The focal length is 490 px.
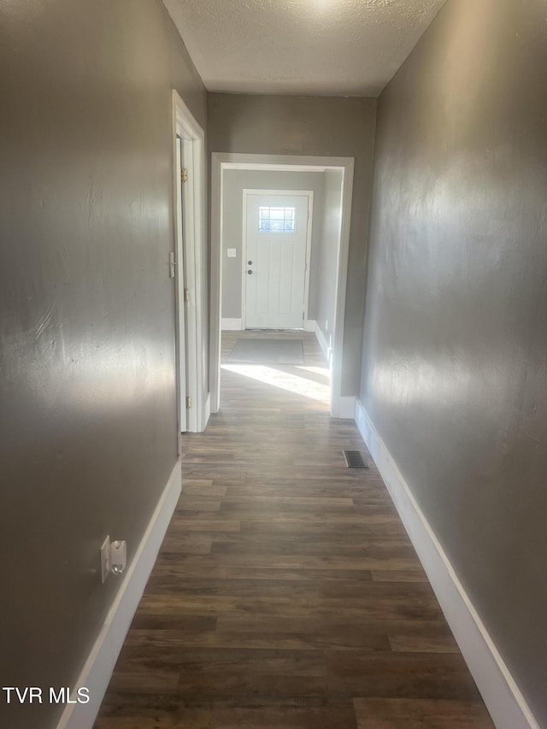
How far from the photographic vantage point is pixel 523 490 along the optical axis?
1.38 m

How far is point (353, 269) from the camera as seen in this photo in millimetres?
3840

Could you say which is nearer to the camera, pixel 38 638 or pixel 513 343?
pixel 38 638

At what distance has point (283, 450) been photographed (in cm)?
342

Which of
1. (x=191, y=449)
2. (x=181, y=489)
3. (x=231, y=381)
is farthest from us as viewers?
(x=231, y=381)

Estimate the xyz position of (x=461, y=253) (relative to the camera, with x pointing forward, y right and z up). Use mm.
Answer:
(1888, 726, 430)

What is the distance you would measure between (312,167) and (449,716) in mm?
3396

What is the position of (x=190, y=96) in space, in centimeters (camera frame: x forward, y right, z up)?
(285, -49, 157)

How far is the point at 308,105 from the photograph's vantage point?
11.7 ft

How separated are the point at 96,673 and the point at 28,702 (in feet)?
1.44

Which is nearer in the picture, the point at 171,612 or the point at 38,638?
the point at 38,638

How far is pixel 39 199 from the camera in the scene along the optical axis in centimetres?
106

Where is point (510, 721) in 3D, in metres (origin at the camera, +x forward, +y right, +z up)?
(1.38, 0.67, -1.01)

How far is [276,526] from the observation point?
2521 mm

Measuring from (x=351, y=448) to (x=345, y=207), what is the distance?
1826mm

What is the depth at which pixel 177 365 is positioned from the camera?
2648 millimetres

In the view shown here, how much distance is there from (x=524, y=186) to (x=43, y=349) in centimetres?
137

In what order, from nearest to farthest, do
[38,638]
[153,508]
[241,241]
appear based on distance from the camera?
[38,638] → [153,508] → [241,241]

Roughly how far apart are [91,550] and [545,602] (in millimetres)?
1256

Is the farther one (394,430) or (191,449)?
(191,449)

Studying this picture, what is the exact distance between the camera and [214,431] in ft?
12.2

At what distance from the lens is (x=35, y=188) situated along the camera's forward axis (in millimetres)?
1037

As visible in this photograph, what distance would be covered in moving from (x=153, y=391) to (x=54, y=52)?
4.31 ft
